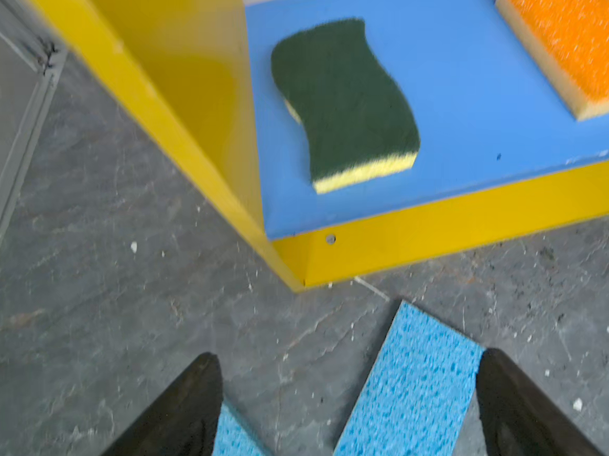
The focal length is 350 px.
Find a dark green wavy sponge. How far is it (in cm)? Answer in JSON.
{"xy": [348, 104], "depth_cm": 21.7}
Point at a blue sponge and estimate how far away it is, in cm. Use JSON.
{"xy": [404, 425], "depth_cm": 27.1}
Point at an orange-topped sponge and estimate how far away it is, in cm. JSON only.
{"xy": [603, 56], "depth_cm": 22.5}
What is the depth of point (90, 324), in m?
0.33
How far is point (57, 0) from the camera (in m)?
0.08
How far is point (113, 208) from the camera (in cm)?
38.5
